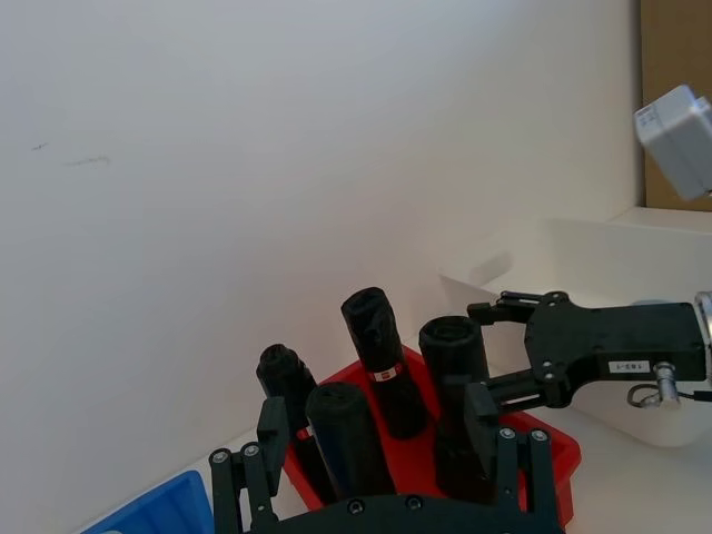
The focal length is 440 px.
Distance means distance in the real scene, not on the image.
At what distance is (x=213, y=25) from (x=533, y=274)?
50.6 centimetres

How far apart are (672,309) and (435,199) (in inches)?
15.05

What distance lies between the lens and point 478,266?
23.08 inches

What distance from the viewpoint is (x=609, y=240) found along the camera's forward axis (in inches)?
20.57

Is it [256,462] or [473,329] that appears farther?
[473,329]

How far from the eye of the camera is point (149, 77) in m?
0.428

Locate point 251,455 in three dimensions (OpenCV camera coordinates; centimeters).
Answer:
(-3.7, 6.9, 15.4)

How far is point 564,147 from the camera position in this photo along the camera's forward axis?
2.383ft

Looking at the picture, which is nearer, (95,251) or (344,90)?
(95,251)

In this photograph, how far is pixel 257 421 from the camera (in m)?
0.540

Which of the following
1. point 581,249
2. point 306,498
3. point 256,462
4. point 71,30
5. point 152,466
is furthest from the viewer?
point 581,249

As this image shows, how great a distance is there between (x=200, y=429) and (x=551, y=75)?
71.3 centimetres

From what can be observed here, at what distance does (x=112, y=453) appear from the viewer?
1.521ft

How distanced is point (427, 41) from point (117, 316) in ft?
1.630

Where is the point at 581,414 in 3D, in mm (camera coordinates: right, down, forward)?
(215, 148, 419)

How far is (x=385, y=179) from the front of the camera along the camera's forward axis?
57.3cm

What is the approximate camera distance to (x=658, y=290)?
49.3cm

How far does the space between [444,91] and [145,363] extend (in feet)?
1.643

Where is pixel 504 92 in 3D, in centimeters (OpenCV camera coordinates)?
(21.7, -24.9, 64.6)

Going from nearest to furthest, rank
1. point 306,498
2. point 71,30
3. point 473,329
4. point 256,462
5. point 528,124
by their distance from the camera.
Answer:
point 256,462, point 473,329, point 306,498, point 71,30, point 528,124

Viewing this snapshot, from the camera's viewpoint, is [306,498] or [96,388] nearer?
[306,498]

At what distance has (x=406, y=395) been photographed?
0.427m

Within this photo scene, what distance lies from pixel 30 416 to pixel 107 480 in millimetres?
106
